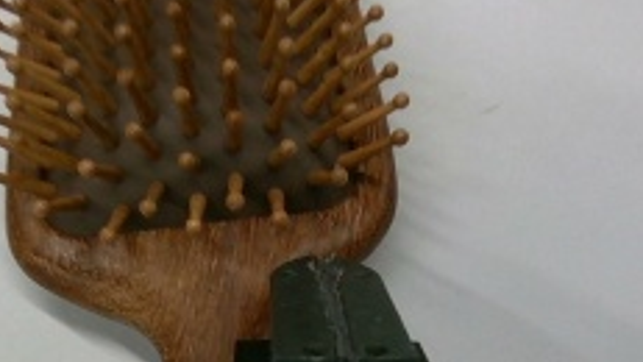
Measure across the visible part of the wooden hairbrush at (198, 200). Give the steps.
Real size: about 6.9 cm
Edge pixels: (9, 200), (393, 200)
Size in pixels = 393 - 9 = 384 px
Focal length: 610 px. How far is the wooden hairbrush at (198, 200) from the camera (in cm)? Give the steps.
Depth = focal length * real size / size in pixels = 610 * 6.9 / 384 = 11.0 cm
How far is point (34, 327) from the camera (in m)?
0.130
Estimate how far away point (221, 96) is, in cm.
10.5
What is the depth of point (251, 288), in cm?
9.8
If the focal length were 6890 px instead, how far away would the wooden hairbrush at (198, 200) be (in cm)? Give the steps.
Depth = focal length * real size / size in pixels = 6890 * 6.9 / 384 = 123.8 cm
